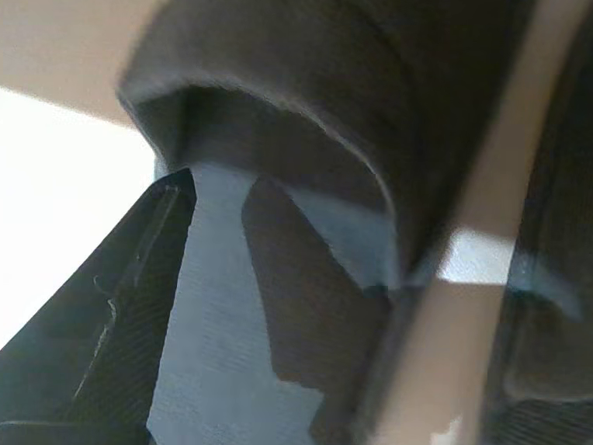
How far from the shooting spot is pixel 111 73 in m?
0.17

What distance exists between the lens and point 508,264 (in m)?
0.12

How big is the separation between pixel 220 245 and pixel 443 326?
0.202ft

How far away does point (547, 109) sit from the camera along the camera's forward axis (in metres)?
0.12

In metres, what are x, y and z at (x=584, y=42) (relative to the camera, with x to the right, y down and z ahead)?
(0.068, -0.042, 0.109)

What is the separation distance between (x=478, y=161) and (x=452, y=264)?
0.03m

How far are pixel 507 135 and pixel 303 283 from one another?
2.55 inches

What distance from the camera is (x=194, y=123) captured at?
0.13 meters

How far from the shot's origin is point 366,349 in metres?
0.12

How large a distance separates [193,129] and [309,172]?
1.28 inches

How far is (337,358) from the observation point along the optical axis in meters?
0.13

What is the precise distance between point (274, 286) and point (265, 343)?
14 mm

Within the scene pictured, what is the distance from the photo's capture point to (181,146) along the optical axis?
0.13 metres

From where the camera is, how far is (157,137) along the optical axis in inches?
4.93

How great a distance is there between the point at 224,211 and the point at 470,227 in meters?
0.06

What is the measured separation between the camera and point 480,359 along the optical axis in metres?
0.12

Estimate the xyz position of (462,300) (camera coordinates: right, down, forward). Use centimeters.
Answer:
(4.2, 2.0, 12.4)

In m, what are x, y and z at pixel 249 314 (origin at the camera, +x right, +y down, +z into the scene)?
(-0.012, 0.024, 0.132)
